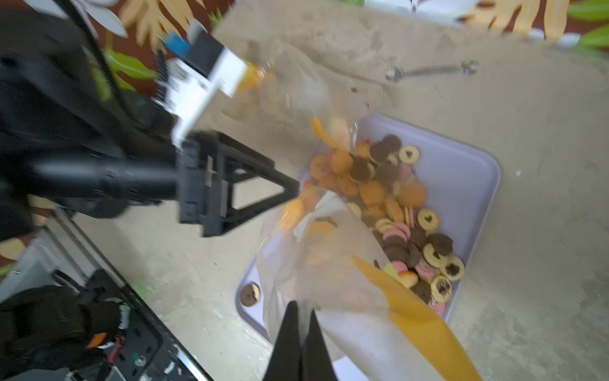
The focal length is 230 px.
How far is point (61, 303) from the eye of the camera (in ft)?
0.983

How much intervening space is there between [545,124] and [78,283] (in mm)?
826

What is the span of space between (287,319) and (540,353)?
0.375 meters

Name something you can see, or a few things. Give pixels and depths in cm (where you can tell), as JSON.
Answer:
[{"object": "lavender plastic tray", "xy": [466, 166], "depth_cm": 35.7}, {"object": "clear plastic ziploc bag", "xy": [325, 264]}]

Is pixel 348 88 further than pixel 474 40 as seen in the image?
No

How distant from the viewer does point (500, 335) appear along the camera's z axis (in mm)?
294

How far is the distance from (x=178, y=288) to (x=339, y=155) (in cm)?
34.7

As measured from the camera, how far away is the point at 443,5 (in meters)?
0.457

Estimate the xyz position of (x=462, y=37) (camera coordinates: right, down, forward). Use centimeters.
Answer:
(29.6, -26.7, 43.0)

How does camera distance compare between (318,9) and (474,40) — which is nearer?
(474,40)

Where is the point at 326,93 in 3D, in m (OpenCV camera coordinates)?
(0.030, -0.128, 0.321)

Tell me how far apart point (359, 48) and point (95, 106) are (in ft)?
1.527

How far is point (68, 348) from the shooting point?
0.953 ft

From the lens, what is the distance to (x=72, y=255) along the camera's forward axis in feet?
1.487

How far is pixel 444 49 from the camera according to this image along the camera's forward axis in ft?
1.411

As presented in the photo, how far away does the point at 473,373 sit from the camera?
0.105 m

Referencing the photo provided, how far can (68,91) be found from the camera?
0.421 feet

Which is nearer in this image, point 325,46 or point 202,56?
point 202,56
